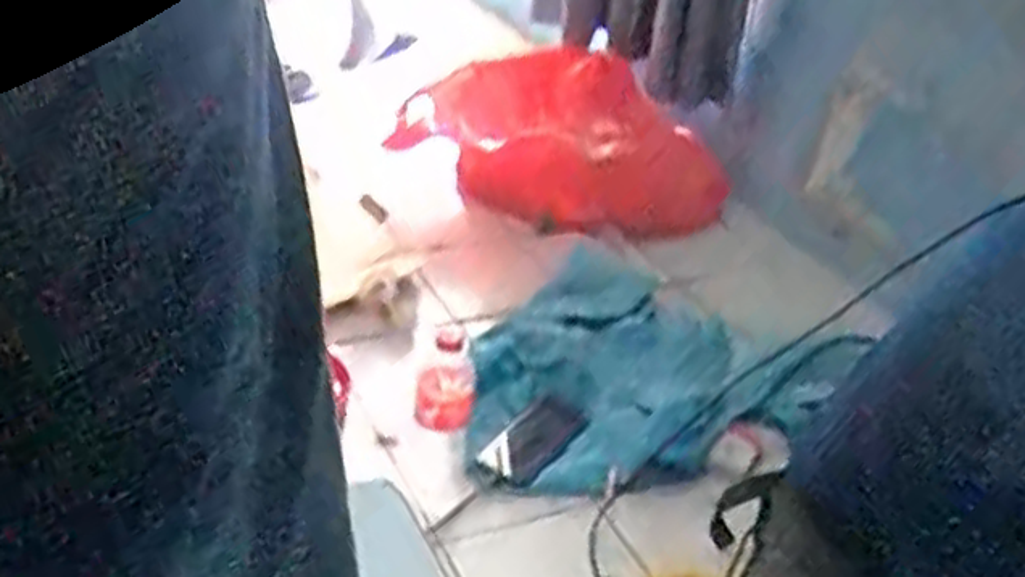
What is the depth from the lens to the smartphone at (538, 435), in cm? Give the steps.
Edge pixels: (490, 482), (570, 404)
True span across the view ≈ 14.3 cm
Span in pixels = sqrt((570 - 490)^2 + (482 - 404)^2) = 112 px
Focal length ≈ 1050 px
Depth = focal length * true span / span in pixels = 1050 * 14.3 / 112 = 134.1 cm
